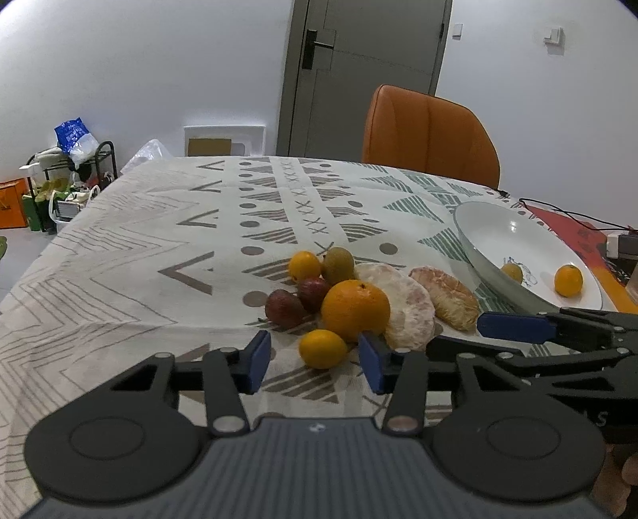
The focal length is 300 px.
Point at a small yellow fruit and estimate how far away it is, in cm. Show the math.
Location: (323, 348)
Endpoints: (310, 331), (334, 367)
Size in pixels = √((334 - 310)² + (367 - 331)²) = 43 px
True size ≈ 2.5 cm
Depth = focal length · true size / size in pixels = 300 · 2.5 / 43 = 17.4 cm
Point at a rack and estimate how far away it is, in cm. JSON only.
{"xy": [72, 176], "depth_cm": 121.3}
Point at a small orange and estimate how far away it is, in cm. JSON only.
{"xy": [568, 280], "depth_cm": 23.9}
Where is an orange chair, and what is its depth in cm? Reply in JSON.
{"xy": [431, 136], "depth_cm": 73.5}
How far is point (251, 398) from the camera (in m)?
0.145
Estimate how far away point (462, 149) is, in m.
0.745
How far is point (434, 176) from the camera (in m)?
0.503
